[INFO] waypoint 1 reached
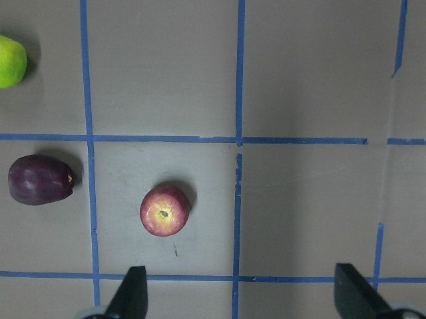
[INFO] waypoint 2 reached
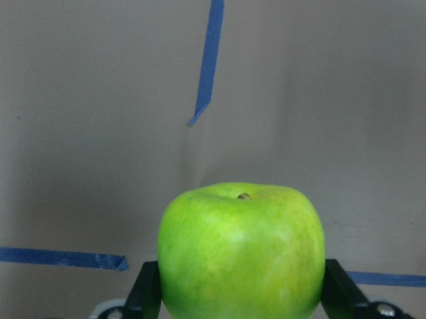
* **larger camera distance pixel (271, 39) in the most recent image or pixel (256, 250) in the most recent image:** pixel (271, 39) in the most recent image
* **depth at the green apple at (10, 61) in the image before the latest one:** 42.3 centimeters
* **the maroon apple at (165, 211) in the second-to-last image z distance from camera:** 45.3 centimeters
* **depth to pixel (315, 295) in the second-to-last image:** 53.3 centimeters
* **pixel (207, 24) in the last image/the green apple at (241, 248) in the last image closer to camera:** the green apple at (241, 248) in the last image
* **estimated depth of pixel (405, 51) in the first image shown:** 47.0 centimeters
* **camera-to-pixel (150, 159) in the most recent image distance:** 21.0 centimeters
